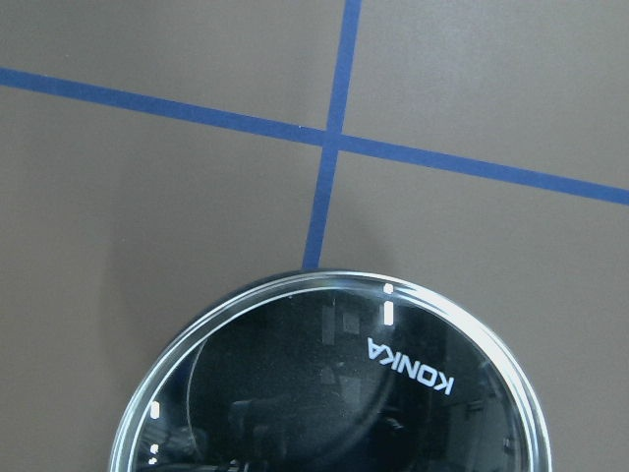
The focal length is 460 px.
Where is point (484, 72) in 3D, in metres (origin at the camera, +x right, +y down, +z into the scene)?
(0.108, -0.106, 0.291)

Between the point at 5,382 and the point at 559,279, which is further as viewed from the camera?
the point at 559,279

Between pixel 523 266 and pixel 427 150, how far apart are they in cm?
9.8

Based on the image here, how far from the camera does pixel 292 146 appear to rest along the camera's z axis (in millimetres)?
280

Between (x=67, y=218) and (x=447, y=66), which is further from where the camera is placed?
(x=447, y=66)

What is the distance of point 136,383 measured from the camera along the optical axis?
0.894 feet

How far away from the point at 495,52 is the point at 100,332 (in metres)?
0.300

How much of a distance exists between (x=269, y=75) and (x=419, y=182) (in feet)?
0.373

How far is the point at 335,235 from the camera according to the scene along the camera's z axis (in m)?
0.283

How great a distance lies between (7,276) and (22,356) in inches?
1.86

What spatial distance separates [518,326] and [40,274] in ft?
0.970

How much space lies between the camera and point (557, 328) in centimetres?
29.8

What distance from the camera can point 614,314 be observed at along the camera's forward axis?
11.86 inches

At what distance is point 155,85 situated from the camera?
27.2 centimetres

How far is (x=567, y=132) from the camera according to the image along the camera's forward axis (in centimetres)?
29.6

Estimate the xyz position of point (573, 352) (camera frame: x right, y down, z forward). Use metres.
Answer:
(0.170, 0.075, 0.299)

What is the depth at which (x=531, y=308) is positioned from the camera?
11.64 inches

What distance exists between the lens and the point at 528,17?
29.3 centimetres

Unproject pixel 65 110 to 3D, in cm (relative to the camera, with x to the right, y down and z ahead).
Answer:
(-14.6, -7.5, 26.7)

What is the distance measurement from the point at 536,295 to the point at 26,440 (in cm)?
32.5

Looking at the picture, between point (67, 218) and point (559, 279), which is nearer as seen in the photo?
point (67, 218)
